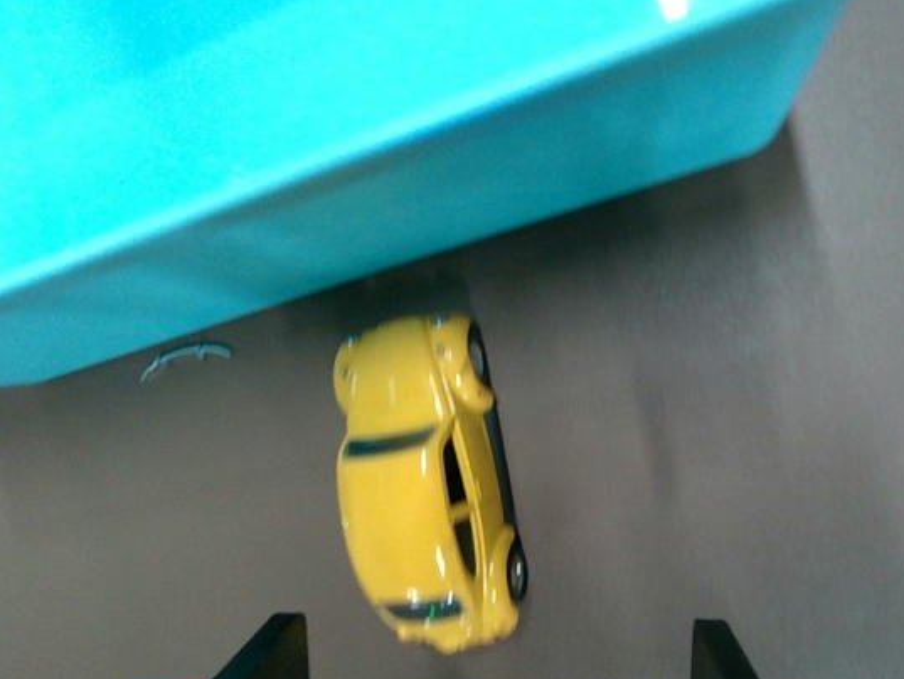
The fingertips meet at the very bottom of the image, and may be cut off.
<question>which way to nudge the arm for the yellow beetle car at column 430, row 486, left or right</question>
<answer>left</answer>
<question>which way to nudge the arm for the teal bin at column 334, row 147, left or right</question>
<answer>left</answer>
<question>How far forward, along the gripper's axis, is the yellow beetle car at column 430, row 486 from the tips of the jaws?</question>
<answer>roughly 0.029 m</answer>
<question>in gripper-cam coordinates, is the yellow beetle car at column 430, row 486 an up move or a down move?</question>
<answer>up</answer>
